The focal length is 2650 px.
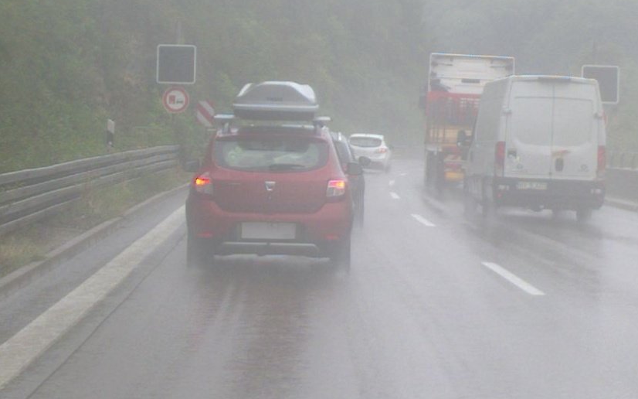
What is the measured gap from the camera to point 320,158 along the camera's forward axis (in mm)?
26446

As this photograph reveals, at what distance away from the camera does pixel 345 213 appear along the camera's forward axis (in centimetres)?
2630

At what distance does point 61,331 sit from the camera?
18.8 m

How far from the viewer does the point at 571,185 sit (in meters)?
45.2

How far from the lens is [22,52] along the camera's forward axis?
42755 mm

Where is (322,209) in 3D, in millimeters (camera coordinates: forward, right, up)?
(26278, 32, -105)

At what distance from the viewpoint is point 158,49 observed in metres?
74.7

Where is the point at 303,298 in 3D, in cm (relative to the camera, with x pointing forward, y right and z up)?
(2633, -15, -97)

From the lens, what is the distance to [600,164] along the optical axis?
148ft

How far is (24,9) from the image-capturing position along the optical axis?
4273 cm

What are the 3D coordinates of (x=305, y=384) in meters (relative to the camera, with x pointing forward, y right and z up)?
(26.24, -0.13, -1.82)

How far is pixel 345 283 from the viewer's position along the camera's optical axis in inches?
1034
